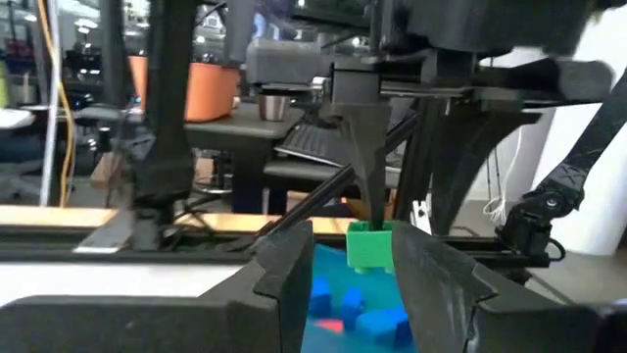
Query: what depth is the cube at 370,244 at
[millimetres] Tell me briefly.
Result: Somewhere near 168 mm.
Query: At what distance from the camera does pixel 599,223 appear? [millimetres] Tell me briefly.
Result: Estimated at 2300 mm.
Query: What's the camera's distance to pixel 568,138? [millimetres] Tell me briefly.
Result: Looks like 2160 mm.
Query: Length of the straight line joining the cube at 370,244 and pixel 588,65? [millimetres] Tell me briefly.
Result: Estimated: 138 mm.
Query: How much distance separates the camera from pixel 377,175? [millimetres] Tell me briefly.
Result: Close to 173 mm.
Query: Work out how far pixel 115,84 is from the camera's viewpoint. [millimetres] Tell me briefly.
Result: Close to 778 mm.
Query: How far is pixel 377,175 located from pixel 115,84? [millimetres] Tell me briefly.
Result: I'd say 838 mm.
